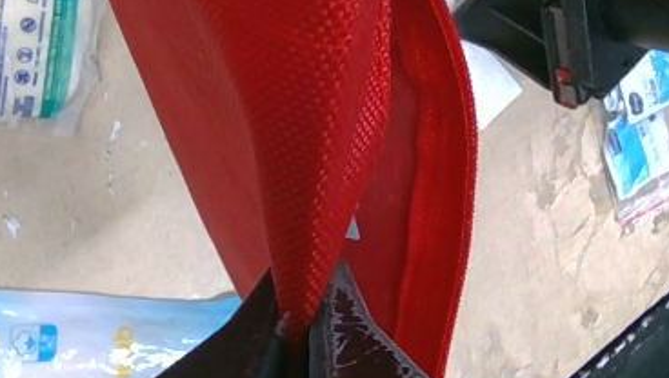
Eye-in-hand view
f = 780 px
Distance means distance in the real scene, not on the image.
The vector from the point at (460,322) to the point at (577,328) has a length of 3 in.
The scene depth at the point at (593,260) is 18 in.
The point at (137,246) sits 13 in from the camera.
The point at (593,260) and the point at (28,355) are 12 in apart.
Comparing the point at (28,355) with the point at (577,328), the object at greater depth is the point at (577,328).
A string stretched from the point at (137,246) to the point at (300,95) would measure 10 in.
